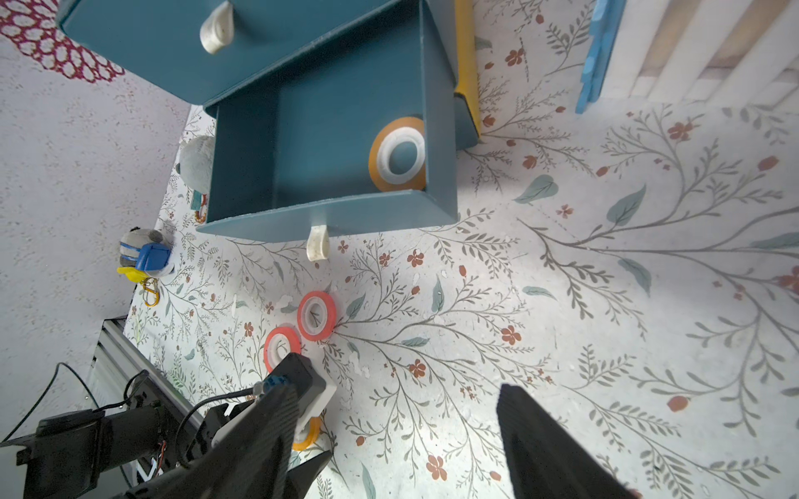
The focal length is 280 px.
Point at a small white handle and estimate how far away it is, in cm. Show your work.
Pixel: (217, 26)
Edge pixels: (201, 27), (233, 27)
Apparent size = 233 - 201 = 32 px
Real size: about 1.5 cm
Depth = focal length * real size / apparent size = 280 * 1.5 / 32 = 13.1 cm
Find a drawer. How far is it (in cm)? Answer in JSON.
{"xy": [301, 125], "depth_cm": 26.4}
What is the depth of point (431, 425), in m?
0.248
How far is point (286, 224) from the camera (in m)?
0.193
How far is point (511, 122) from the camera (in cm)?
25.8
